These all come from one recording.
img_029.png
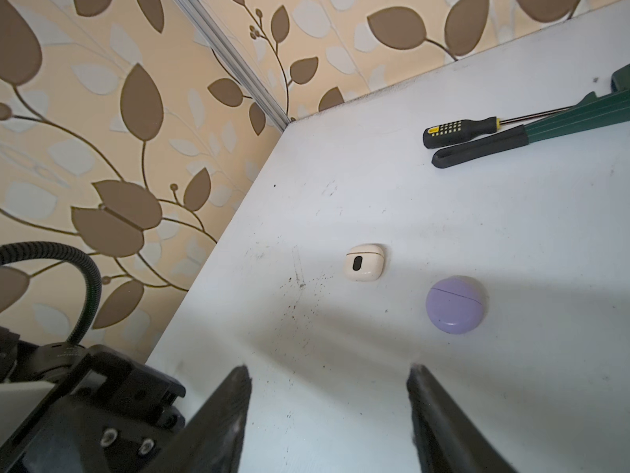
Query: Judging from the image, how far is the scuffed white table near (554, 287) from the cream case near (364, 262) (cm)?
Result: 17.9
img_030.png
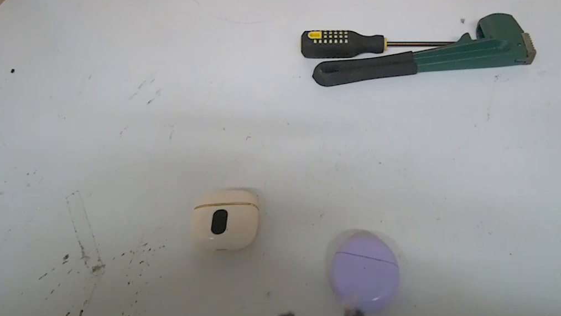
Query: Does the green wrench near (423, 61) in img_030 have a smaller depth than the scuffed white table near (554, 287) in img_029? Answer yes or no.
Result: no
